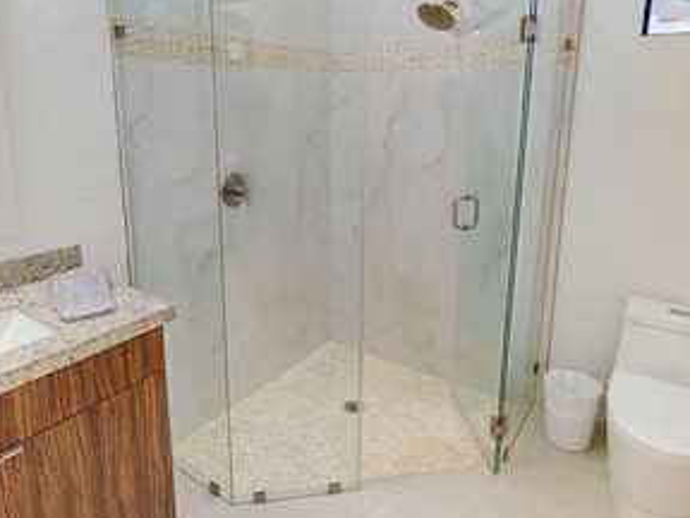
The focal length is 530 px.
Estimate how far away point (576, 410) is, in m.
2.207
